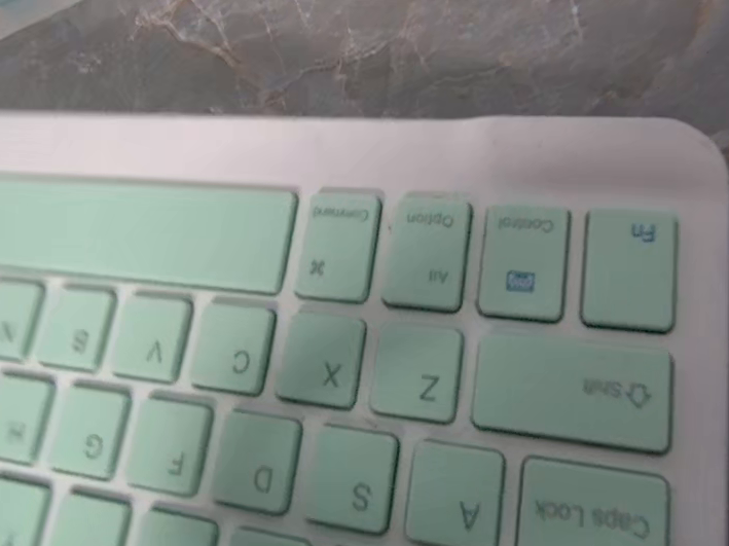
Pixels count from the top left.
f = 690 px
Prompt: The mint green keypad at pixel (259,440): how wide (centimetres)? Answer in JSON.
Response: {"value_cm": 1.5}

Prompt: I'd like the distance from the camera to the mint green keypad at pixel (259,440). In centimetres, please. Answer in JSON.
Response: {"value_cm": 12.0}

